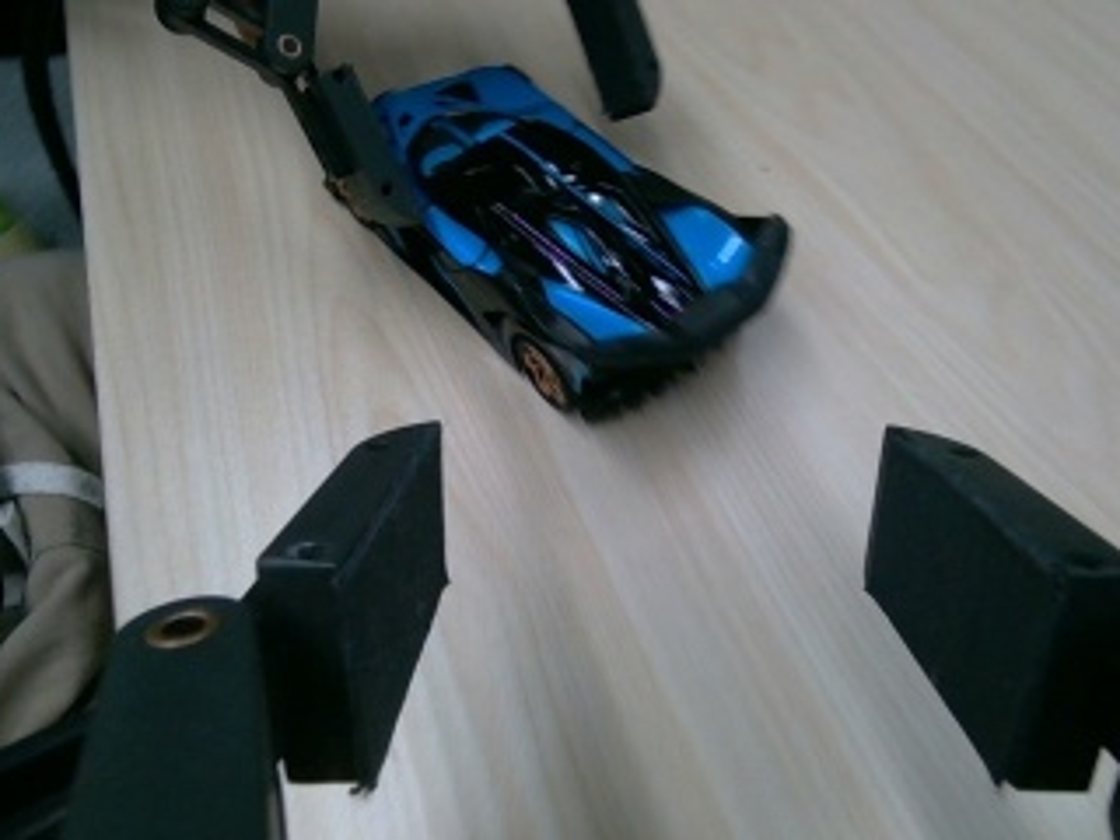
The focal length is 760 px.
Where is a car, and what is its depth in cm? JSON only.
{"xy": [593, 264], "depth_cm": 18.9}
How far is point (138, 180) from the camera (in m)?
0.246
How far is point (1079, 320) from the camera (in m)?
0.216
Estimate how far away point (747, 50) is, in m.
0.288
